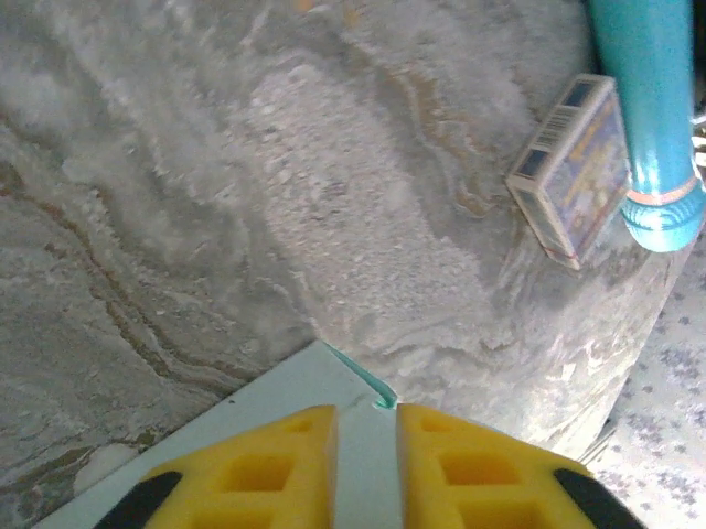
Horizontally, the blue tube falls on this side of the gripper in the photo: right
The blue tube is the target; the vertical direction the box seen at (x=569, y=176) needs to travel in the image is up.
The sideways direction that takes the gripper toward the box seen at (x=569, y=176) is right.
